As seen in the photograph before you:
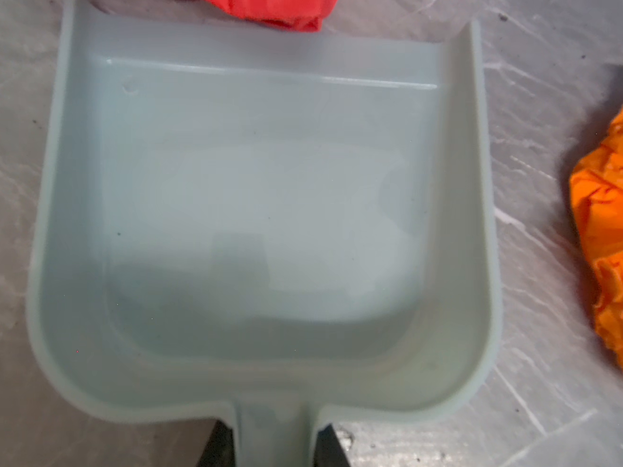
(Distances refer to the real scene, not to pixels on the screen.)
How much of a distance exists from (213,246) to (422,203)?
0.071 meters

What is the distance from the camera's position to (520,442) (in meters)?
0.116

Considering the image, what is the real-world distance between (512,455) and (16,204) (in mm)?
179

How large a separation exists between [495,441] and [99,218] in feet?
0.480

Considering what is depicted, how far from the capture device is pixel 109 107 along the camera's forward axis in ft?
0.317

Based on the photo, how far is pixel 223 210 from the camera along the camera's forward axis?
0.100 metres

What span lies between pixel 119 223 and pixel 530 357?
0.144 metres

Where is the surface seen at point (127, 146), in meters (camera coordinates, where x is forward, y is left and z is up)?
(0.096, 0.060, 0.026)

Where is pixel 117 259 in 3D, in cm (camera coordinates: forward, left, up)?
(9.3, 6.1, -0.8)

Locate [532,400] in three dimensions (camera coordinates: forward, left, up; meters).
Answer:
(0.118, -0.074, -0.054)

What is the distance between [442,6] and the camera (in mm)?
128

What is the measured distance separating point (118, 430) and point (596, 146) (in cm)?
19.1

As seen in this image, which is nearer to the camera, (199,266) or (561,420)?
(199,266)

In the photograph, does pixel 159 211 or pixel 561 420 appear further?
pixel 561 420

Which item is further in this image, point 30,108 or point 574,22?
point 574,22

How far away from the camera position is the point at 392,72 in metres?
0.116

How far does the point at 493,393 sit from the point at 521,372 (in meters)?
0.013

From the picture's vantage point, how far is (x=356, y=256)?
0.353ft

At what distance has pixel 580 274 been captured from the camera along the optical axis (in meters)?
0.127

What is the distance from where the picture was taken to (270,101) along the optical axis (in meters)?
0.107

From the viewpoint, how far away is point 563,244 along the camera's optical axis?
5.01 inches
